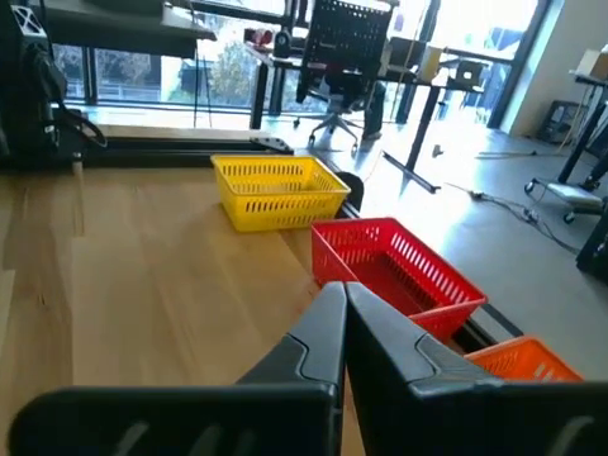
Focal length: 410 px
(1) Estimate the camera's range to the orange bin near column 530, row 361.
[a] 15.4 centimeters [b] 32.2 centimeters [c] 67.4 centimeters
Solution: b
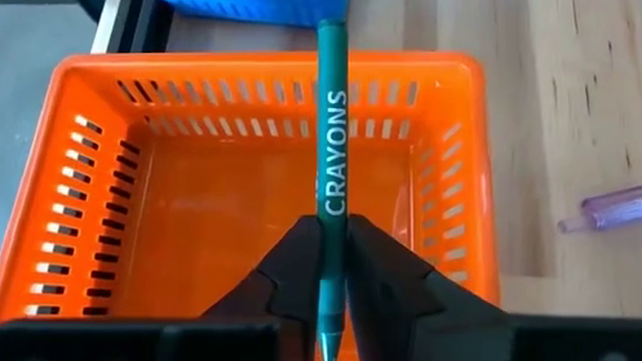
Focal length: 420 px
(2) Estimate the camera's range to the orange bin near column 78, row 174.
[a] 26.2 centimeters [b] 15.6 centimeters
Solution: b
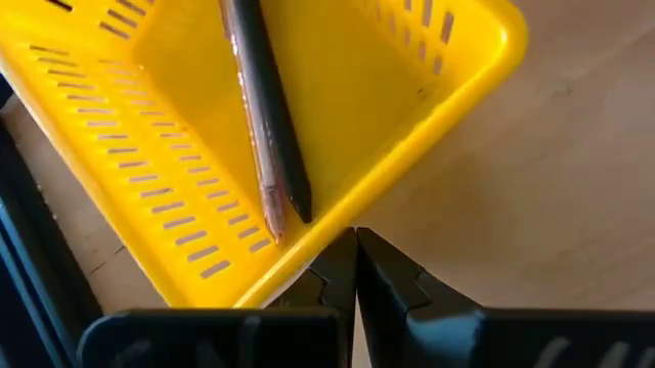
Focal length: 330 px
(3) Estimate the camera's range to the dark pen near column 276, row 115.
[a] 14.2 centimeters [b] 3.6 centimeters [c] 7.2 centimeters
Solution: a
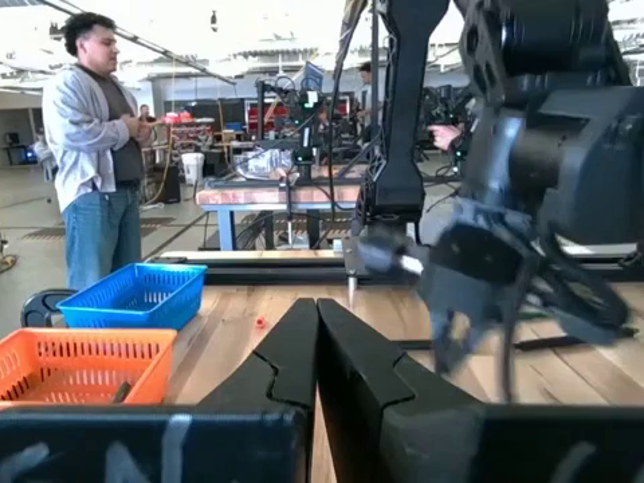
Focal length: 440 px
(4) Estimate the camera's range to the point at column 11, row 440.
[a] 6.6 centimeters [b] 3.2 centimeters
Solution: b
